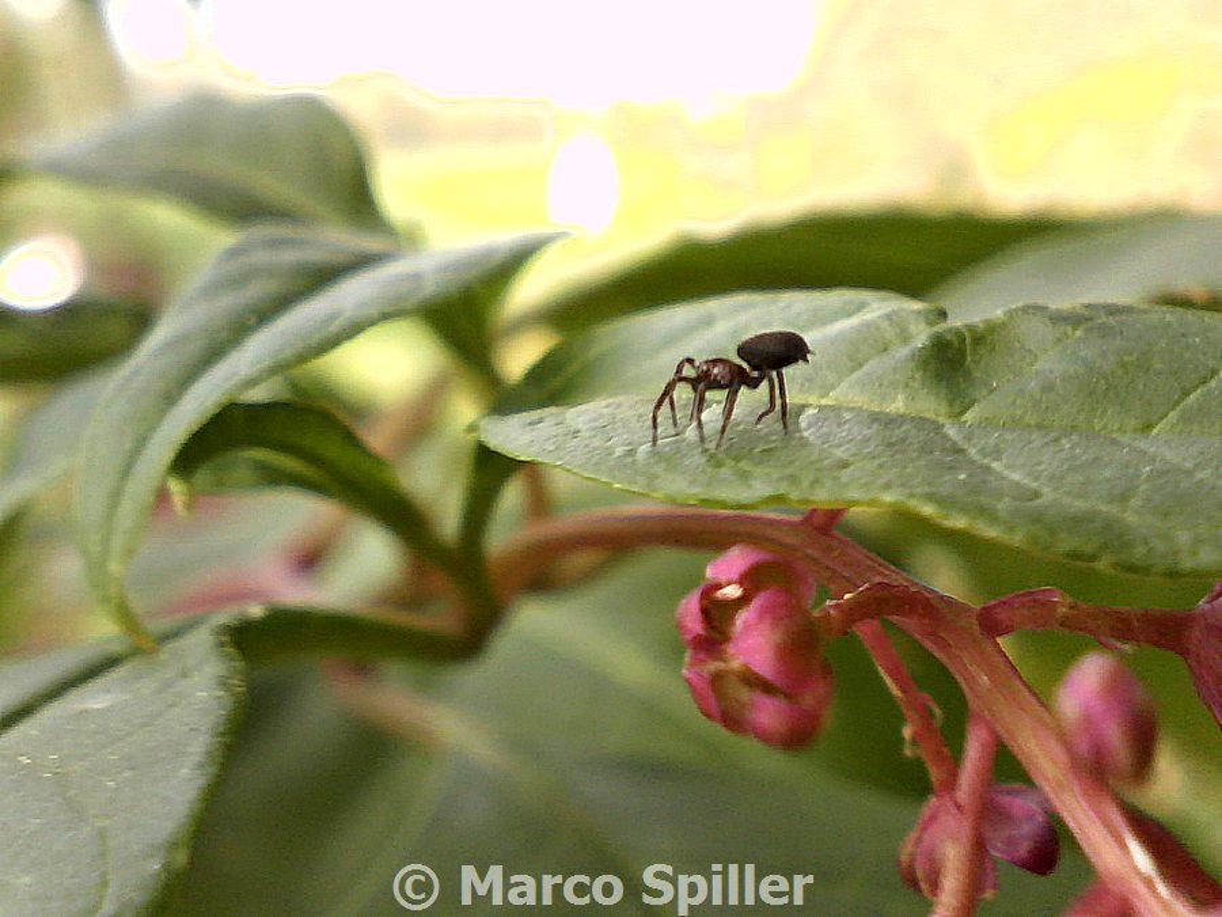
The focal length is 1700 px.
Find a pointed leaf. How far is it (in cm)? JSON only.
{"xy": [247, 349], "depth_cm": 5.8}
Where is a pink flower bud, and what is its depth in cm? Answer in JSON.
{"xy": [756, 648], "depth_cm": 5.0}
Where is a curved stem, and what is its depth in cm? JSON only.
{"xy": [1085, 618], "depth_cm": 4.8}
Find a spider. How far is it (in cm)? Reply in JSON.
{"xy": [736, 378], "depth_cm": 5.5}
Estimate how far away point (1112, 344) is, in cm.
5.1
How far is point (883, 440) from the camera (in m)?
0.049
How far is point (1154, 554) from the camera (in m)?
0.044
